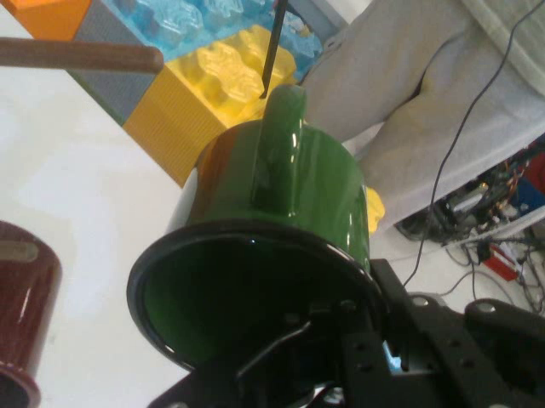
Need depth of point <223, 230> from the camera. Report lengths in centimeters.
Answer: 14.2 cm.
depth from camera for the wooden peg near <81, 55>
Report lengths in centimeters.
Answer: 16.7 cm.
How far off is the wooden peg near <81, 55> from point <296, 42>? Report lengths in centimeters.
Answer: 95.6 cm.
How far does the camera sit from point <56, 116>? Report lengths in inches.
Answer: 20.3 in.
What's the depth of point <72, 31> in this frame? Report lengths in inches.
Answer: 32.9 in.
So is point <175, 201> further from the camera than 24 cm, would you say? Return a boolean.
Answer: True
